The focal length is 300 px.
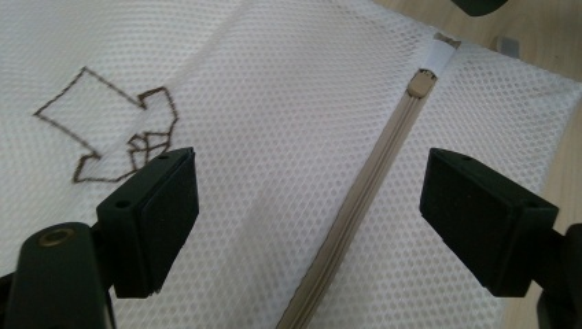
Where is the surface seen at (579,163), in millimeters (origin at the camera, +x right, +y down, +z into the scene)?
(163, 0, 166)

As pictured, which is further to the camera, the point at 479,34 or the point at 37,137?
the point at 479,34

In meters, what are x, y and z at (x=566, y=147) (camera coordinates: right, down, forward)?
(0.158, -0.009, 0.169)

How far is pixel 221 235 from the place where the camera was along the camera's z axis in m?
0.136

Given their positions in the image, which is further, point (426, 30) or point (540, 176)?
point (426, 30)

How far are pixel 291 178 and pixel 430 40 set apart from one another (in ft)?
0.430

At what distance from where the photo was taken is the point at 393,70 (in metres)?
0.177

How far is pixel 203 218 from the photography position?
13.8 centimetres

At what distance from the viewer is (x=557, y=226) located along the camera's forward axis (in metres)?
0.151

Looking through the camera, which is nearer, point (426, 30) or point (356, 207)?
point (356, 207)

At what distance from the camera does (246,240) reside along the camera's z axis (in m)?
0.136

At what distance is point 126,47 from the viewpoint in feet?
0.550

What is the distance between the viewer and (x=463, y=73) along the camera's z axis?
7.15 inches

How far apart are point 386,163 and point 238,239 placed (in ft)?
0.274

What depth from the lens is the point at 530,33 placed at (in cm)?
19.8

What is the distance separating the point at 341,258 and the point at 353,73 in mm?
105

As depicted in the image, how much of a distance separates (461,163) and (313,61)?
0.115m
